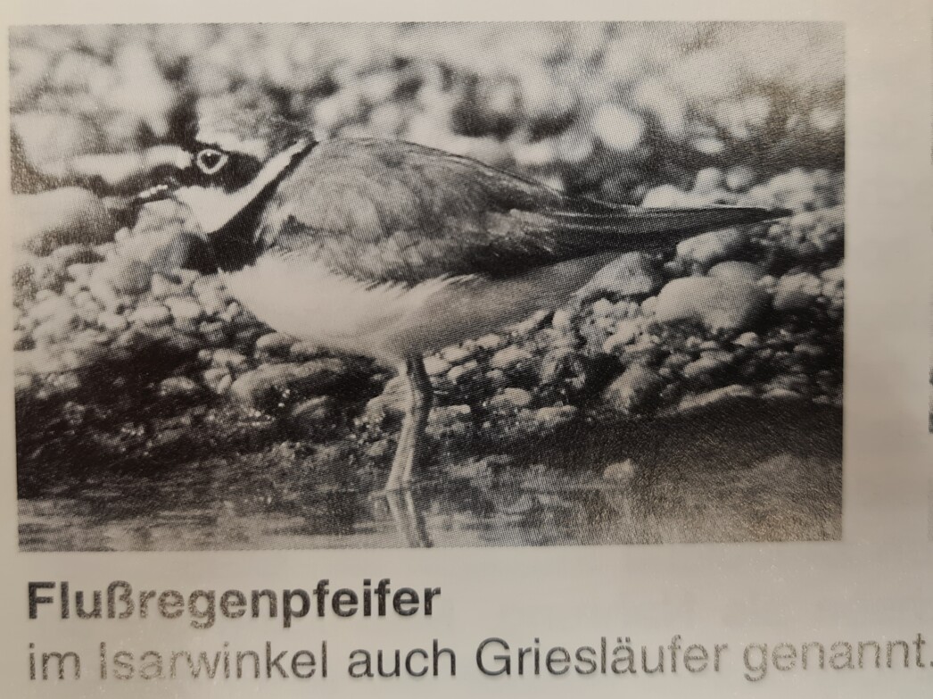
### The black and white photograph at pixel 426,283, length end to end (cm)?
8.9 cm

### For this image, determine the depth of the black and white photograph at pixel 426,283. Answer in cm.
13.4 cm

